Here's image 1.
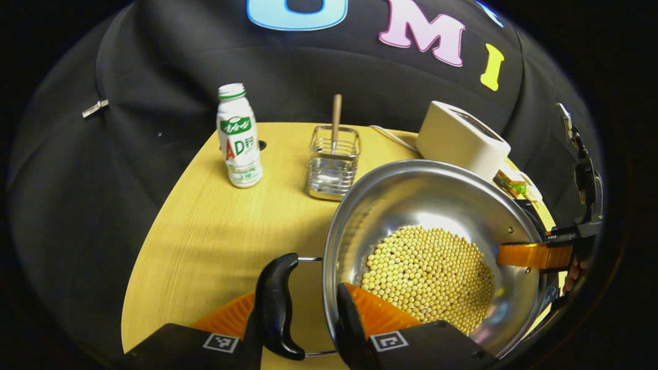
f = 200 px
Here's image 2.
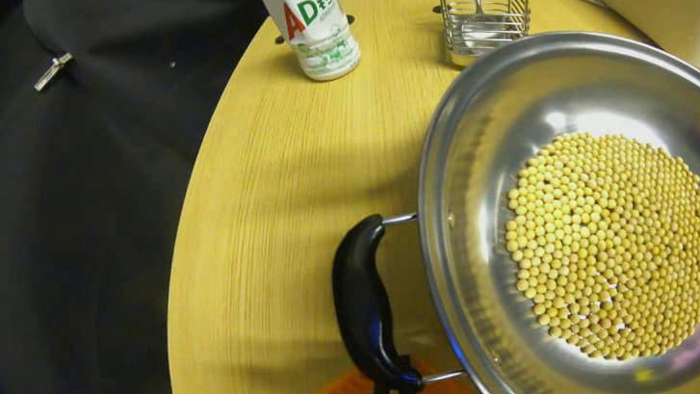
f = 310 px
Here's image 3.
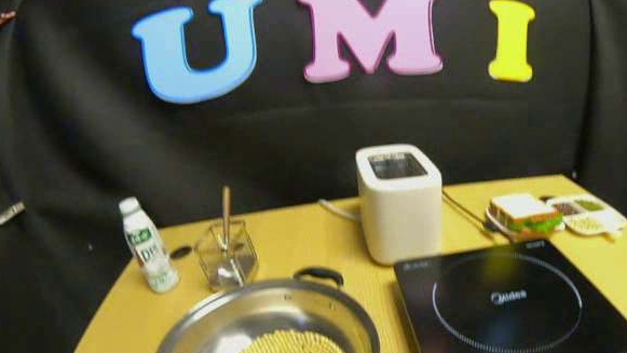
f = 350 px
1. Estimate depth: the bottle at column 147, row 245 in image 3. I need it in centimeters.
59.1 centimetres
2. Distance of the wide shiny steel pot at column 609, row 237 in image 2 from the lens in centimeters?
13.7 centimetres
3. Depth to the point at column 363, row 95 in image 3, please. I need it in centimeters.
88.3 centimetres
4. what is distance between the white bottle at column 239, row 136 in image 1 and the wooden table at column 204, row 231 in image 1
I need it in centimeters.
17.3 centimetres
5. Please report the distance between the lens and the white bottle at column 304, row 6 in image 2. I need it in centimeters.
22.4 centimetres
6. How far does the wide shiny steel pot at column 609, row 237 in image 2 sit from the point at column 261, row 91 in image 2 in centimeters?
37.2 centimetres
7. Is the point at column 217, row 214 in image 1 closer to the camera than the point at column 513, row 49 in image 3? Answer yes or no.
yes
